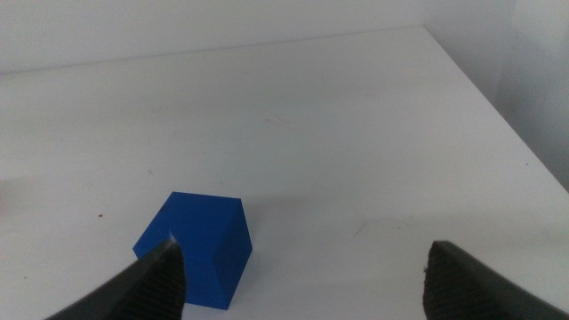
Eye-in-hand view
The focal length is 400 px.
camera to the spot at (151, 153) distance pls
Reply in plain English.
Seen from the camera, the spot at (151, 153) lies at a depth of 399 mm.

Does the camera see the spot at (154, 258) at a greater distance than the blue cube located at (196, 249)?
Nope.

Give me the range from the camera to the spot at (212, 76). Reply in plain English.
The range from the camera to the spot at (212, 76) is 528 mm.

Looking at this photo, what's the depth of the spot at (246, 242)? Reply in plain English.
In this image, the depth of the spot at (246, 242) is roughly 274 mm.

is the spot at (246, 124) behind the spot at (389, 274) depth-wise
Yep.

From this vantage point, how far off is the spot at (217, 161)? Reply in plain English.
The photo places the spot at (217, 161) at a depth of 375 mm.

